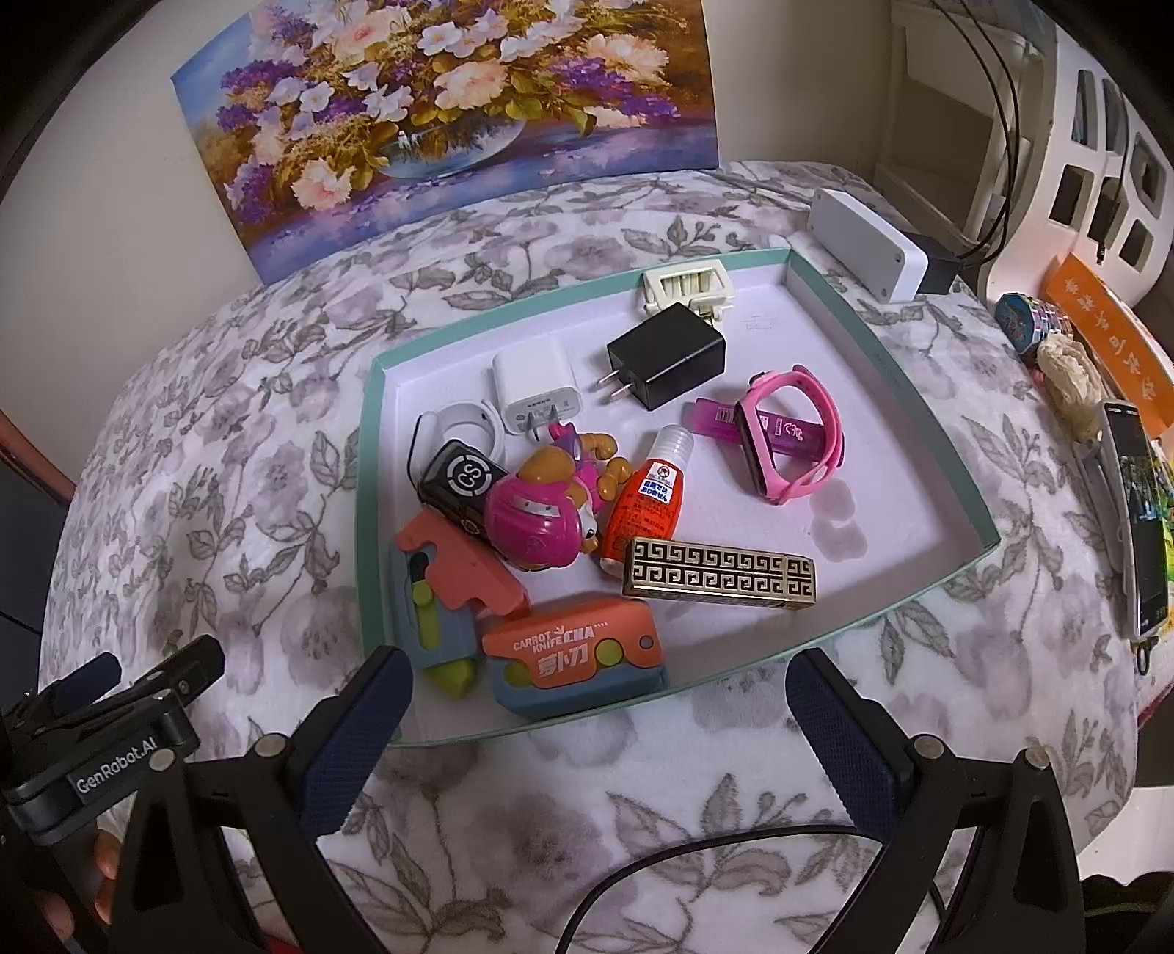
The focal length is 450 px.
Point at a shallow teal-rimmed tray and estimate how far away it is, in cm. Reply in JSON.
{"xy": [947, 470], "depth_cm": 17.5}
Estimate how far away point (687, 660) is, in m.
0.18
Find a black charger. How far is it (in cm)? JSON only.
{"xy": [668, 364], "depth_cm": 21.1}
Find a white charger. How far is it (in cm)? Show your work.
Pixel: (533, 386)
Opposite edges: (497, 401), (574, 375)
Apparent size = √((574 - 497)² + (401 - 375)²) = 81 px
Actual size ≈ 4.0 cm
Distance from the camera = focal length × actual size / apparent size = 450 × 4.0 / 81 = 22.2 cm
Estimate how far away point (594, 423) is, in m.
0.23
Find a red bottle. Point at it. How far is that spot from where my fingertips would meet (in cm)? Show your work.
Where the fingertips would meet: at (598, 641), depth ≈ 12.9 cm
Red bottle: at (650, 503), depth ≈ 18.7 cm
Forward = object depth - fingertip depth = 18.7 - 12.9 = 5.8 cm
Right of the fingertips ≈ 2.2 cm
Down from the fingertips ≈ -4.2 cm
Straight-line distance = √(forward² + right² + down²) = √(5.8² + 2.2² + (-4.2)²) = 7.5 cm
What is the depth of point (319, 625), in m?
0.21
